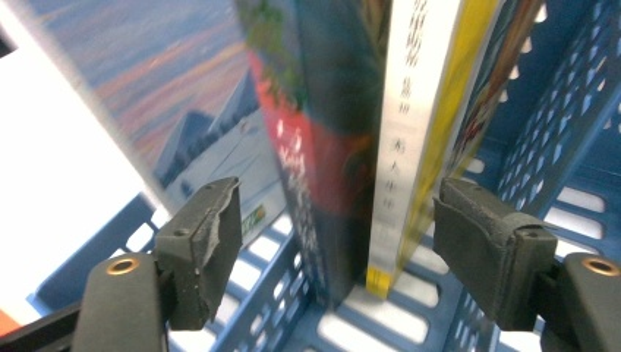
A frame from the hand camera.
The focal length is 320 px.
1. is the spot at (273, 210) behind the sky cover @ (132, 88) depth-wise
Yes.
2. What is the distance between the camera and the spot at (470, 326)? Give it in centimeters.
I'd estimate 13.6 cm.
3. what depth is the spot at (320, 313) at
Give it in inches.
Roughly 7.8 in.
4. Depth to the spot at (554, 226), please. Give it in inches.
That's 8.6 in.
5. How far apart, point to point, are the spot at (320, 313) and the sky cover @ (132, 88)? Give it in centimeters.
That's roughly 16.0 cm.
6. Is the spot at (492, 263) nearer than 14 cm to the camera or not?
Yes.
